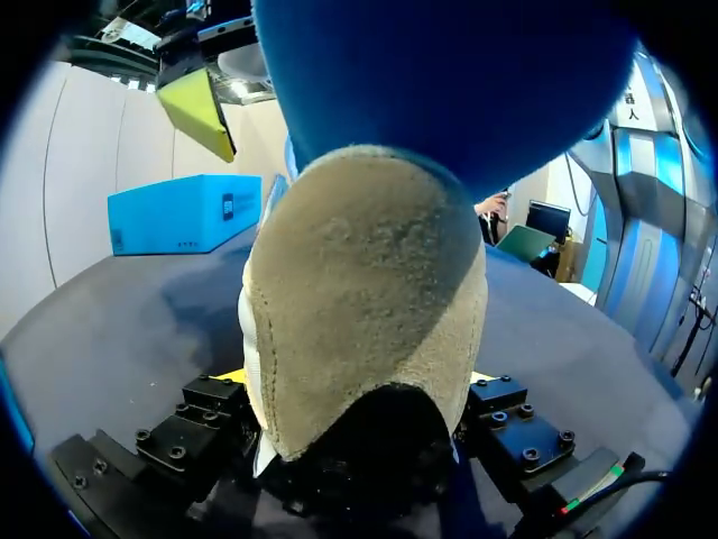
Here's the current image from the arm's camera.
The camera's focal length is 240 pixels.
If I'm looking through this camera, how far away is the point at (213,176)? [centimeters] ~34.8 cm
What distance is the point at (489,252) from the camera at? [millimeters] ~488 mm
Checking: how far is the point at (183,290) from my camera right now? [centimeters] ~23.1 cm
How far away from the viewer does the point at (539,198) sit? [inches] ~84.5 in
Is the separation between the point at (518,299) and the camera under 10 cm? Nope
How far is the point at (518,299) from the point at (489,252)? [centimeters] ~25.4 cm
